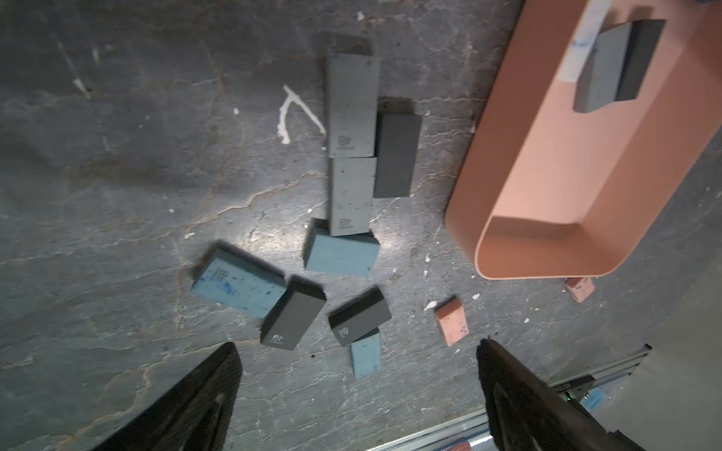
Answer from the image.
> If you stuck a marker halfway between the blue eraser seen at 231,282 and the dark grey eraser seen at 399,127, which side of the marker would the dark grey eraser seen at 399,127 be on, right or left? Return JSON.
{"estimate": "right"}
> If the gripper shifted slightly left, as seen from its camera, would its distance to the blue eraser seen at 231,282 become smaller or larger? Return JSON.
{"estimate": "smaller"}
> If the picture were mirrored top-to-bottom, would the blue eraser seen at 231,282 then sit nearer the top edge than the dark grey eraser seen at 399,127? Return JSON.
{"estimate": "yes"}
